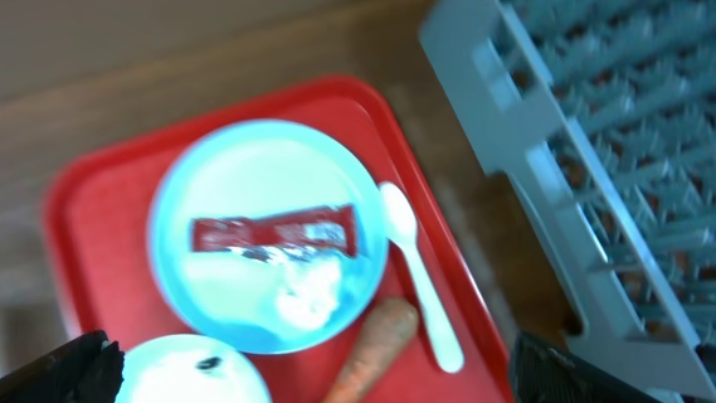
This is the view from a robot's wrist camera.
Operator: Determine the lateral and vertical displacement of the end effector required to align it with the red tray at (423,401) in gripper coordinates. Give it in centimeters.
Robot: 8.6 centimeters right and 20.5 centimeters down
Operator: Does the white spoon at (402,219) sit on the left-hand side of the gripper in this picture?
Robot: no
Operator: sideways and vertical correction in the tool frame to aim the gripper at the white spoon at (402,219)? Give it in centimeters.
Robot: 7.3 centimeters right and 8.7 centimeters down
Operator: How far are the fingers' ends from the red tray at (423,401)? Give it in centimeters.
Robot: around 26.8 centimeters
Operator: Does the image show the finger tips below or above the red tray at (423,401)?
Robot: above
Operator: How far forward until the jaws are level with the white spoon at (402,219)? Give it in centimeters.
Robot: around 23.2 centimeters
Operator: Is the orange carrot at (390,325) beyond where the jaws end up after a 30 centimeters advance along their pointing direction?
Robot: no
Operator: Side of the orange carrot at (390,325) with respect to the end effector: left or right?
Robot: right
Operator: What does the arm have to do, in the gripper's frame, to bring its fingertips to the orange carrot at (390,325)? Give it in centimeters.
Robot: 5.6 centimeters right, 13.6 centimeters down and 16.0 centimeters forward
